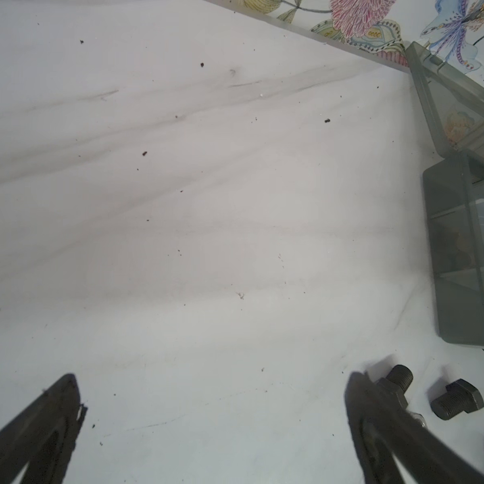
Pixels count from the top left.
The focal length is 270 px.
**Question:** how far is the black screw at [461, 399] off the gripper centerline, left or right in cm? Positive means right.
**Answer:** 22.0

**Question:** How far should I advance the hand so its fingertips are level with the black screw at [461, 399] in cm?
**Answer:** 9.1

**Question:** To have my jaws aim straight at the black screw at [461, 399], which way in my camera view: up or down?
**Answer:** down

